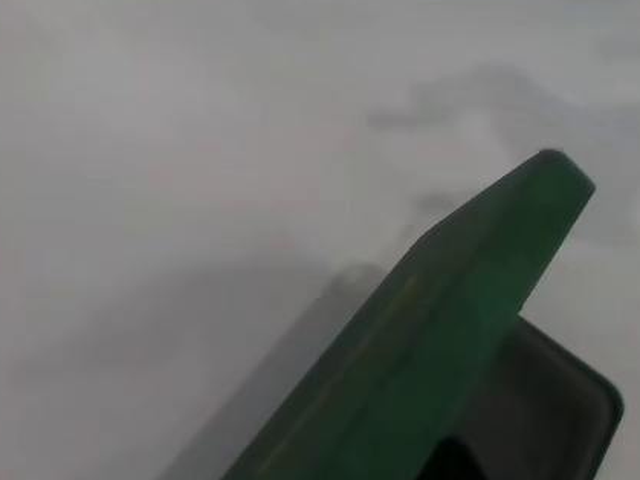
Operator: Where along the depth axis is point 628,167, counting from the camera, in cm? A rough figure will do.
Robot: Roughly 38 cm.
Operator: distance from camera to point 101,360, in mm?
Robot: Approximately 256 mm.
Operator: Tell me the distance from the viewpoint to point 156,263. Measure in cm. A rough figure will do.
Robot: Somewhere near 28 cm.
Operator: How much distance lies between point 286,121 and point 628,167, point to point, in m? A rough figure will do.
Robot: Somewhere around 0.14 m.
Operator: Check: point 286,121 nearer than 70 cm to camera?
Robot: Yes
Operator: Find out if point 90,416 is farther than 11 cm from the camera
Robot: Yes
